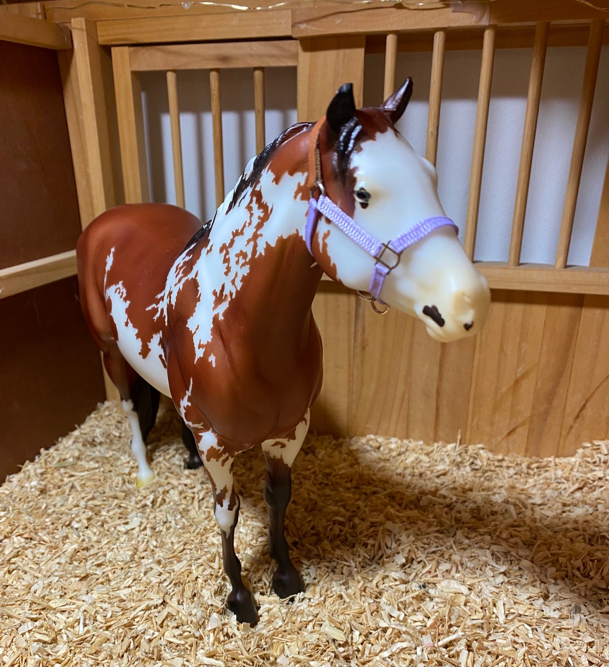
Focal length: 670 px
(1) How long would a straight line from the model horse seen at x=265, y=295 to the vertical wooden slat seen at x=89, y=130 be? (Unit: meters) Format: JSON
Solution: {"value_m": 0.232}
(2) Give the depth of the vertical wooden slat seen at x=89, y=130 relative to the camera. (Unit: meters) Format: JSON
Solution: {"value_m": 0.448}
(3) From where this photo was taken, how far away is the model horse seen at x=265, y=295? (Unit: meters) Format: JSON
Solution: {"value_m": 0.295}
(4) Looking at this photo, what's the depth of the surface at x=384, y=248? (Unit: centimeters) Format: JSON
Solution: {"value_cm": 25.1}
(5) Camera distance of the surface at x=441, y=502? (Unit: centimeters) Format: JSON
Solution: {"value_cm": 43.0}
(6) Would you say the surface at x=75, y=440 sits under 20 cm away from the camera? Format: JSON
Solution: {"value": false}
